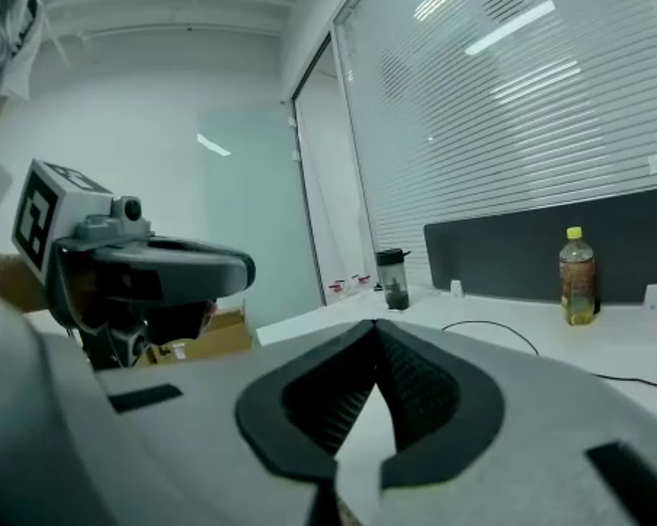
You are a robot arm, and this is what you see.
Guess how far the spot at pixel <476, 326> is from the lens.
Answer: 46.7 centimetres
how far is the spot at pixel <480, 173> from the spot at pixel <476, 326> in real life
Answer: 43.4 centimetres
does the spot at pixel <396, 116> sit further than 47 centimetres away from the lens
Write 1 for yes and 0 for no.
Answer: 1
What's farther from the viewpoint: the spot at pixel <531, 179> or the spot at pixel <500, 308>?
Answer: The spot at pixel <500, 308>
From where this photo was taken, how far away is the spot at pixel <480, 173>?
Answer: 50.5 centimetres
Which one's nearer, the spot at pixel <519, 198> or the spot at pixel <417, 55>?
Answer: The spot at pixel <519, 198>
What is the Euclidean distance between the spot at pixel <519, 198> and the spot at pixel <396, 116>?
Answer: 58.6 centimetres
